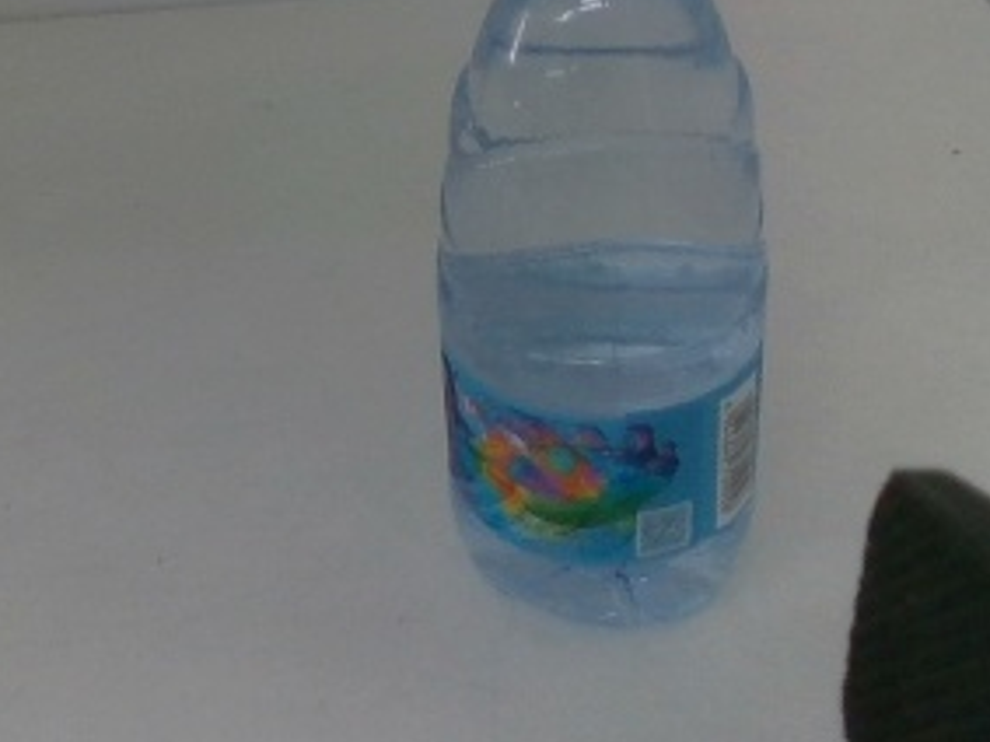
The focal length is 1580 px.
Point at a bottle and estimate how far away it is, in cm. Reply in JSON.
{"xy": [596, 197], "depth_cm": 28.2}
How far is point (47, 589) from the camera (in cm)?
36.0
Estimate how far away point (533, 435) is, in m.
0.302
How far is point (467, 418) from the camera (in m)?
0.313
